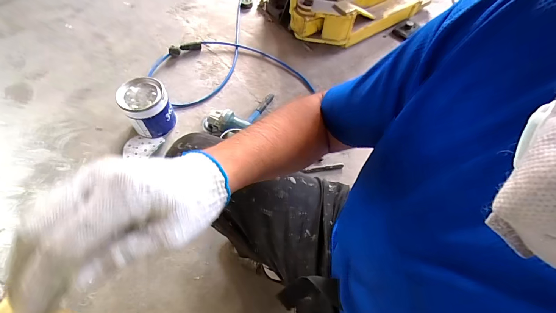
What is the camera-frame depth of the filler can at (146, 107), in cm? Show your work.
Edges: (129, 79), (167, 134)
True size across the line of sight ≈ 23.5 cm
Size in pixels = sqrt((167 - 129)^2 + (134 - 79)^2) = 67 px
Focal length ≈ 280 px
Distance from the camera = focal length * true size / size in pixels = 280 * 23.5 / 67 = 98.2 cm
